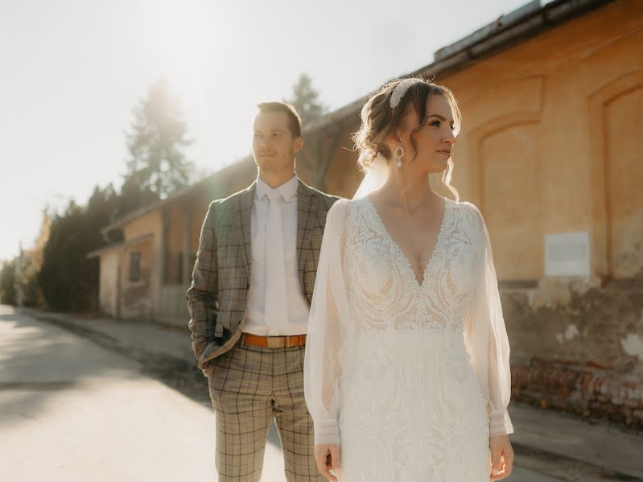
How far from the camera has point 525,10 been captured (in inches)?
356

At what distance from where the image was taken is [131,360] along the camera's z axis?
1149 centimetres

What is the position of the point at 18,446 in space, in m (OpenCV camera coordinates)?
(-2.67, 1.82, 5.25)

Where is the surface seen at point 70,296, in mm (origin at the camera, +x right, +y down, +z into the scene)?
(-14730, 3257, 35014)

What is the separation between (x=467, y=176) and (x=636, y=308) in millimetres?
3075

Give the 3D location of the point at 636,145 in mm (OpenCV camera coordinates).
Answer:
(3488, -1060, 6778)

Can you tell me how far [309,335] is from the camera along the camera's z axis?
6.98 feet

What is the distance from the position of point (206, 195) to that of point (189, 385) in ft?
39.2

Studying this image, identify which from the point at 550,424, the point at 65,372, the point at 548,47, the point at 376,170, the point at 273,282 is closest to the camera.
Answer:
the point at 376,170

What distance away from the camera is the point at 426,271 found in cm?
203

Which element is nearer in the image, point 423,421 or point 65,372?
point 423,421

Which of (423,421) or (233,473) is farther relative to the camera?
(233,473)

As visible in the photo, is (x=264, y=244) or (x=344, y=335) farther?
(x=264, y=244)

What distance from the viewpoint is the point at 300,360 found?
2.76m

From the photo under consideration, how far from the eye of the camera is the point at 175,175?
4788 cm

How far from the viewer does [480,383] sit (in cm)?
202

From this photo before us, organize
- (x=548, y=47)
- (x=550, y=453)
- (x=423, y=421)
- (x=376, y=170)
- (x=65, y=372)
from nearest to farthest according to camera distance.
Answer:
1. (x=423, y=421)
2. (x=376, y=170)
3. (x=550, y=453)
4. (x=548, y=47)
5. (x=65, y=372)

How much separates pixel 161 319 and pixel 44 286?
18.6m

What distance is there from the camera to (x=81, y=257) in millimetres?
34630

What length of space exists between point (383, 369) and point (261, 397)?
36.7 inches

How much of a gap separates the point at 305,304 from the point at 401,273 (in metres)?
0.90

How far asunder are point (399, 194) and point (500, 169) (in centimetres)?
660

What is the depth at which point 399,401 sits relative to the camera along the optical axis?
1.91 metres
